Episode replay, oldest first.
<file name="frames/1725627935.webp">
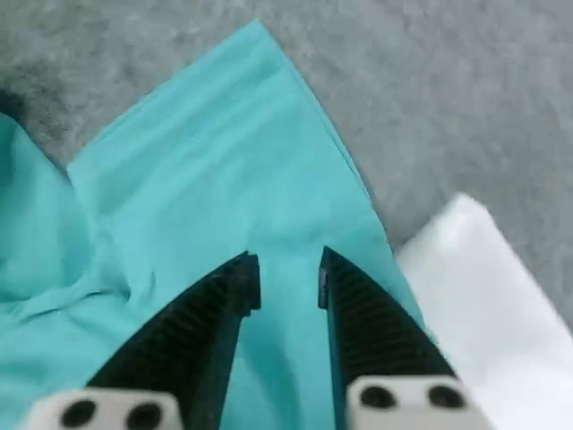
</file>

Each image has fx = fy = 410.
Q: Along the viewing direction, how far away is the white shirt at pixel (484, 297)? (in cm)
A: The estimated depth of the white shirt at pixel (484, 297) from the camera is 22.7 cm.
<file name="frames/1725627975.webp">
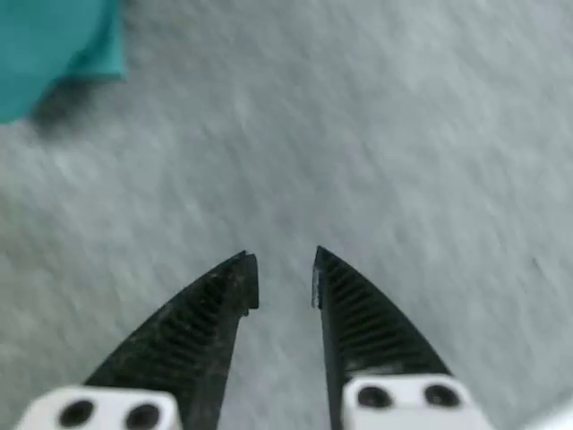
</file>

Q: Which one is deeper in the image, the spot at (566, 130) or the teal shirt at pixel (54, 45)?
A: Given the teal shirt at pixel (54, 45) and the spot at (566, 130), the farther one from the lens is the spot at (566, 130).
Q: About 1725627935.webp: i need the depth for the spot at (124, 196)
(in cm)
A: The z-distance from the camera to the spot at (124, 196) is 19.6 cm.
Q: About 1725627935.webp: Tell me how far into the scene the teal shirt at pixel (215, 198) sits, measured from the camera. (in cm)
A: The estimated depth of the teal shirt at pixel (215, 198) from the camera is 20.3 cm.
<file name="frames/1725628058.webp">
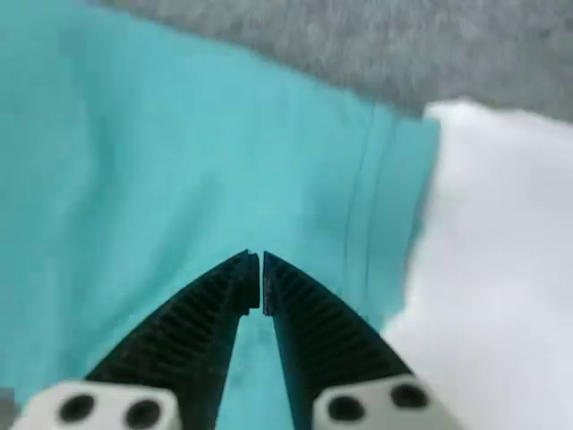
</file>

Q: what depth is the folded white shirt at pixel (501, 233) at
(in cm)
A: Looking through the camera, the folded white shirt at pixel (501, 233) is about 16.5 cm away.
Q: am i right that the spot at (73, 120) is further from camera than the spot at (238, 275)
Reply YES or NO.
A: YES
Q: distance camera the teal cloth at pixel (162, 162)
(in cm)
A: The scene depth at the teal cloth at pixel (162, 162) is 16.5 cm.
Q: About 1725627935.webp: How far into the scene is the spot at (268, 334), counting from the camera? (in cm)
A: The camera is separated from the spot at (268, 334) by 21.4 cm.
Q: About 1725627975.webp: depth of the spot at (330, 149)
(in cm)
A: The distance between the lens and the spot at (330, 149) is 22.5 cm.
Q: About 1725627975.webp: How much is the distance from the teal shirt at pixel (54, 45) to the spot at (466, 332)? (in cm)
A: The estimated distance from the spot at (466, 332) to the teal shirt at pixel (54, 45) is 27.2 cm.
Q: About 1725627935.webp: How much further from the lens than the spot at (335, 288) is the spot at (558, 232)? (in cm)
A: The additional distance from the camera to the spot at (558, 232), beyond the spot at (335, 288), is 12.6 cm.
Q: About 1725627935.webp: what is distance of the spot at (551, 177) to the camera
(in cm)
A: The range from the camera to the spot at (551, 177) is 23.2 cm.
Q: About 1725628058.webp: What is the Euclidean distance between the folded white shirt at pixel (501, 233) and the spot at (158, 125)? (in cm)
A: Straight-line distance, the folded white shirt at pixel (501, 233) to the spot at (158, 125): 14.5 cm.
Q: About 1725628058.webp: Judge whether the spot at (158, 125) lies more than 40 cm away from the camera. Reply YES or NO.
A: NO
